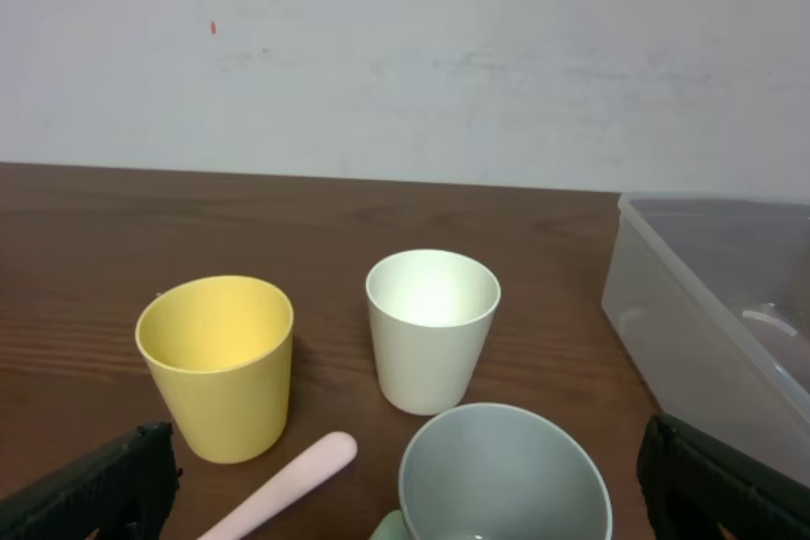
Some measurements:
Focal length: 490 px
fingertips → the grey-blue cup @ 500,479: 14.6 centimetres.
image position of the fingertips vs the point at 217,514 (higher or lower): Higher.
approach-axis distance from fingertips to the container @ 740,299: 29.0 centimetres.
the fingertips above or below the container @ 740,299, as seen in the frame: Below.
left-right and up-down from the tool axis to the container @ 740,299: 29.2 centimetres to the right, 13.1 centimetres down.
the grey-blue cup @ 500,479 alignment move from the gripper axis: 4.7 centimetres to the right, 10.9 centimetres down.
